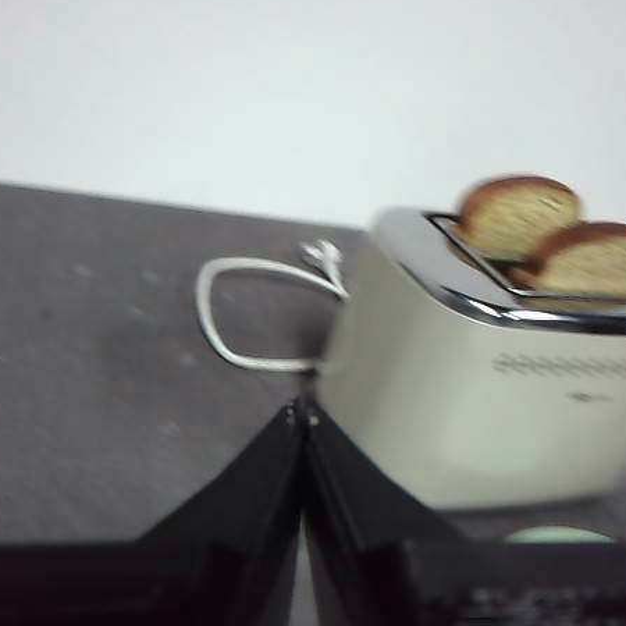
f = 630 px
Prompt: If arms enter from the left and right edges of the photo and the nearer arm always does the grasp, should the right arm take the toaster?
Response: Yes

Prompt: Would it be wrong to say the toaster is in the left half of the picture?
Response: Yes

